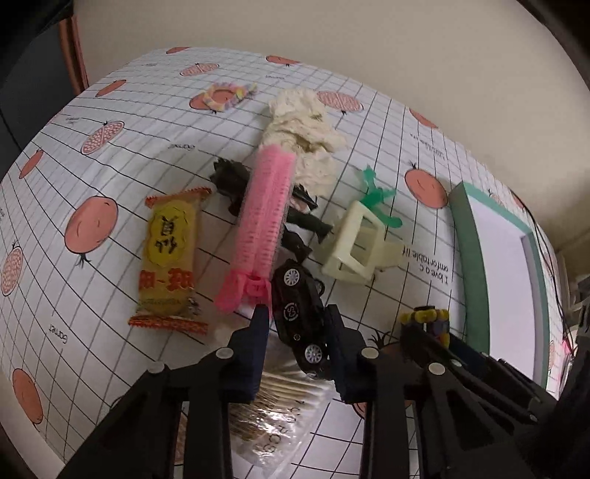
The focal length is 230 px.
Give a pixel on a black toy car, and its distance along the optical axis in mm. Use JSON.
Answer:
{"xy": [299, 312], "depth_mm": 113}

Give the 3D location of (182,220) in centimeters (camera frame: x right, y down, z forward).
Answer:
(-7.3, -2.2, 13.5)

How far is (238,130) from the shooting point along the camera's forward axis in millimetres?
213

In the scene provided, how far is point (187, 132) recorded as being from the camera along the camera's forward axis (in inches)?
8.00

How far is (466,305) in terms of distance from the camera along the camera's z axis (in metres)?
0.176

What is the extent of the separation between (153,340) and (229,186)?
123 mm

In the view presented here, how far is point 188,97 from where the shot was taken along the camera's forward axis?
234mm

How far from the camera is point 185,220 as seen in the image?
135 mm

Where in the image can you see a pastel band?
(225, 95)

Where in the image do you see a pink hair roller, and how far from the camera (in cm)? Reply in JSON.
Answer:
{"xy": [264, 228], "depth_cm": 13.0}

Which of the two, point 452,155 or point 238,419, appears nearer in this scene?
point 238,419

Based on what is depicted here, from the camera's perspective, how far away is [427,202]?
221 millimetres

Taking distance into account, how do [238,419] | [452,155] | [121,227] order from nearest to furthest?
[238,419] → [121,227] → [452,155]

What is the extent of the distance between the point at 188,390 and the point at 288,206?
13.0 centimetres

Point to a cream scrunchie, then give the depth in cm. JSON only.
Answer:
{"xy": [302, 135], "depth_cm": 16.9}

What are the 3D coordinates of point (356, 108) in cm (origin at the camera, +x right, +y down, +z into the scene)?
(9.3, -21.4, 27.7)

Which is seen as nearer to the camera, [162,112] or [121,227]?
[121,227]

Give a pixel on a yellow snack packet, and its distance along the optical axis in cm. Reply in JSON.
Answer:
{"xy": [169, 254], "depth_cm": 12.5}

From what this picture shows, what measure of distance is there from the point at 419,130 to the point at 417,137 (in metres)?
0.032

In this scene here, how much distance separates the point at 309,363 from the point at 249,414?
4.3 centimetres

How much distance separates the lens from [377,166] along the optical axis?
226mm

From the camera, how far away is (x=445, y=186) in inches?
9.56
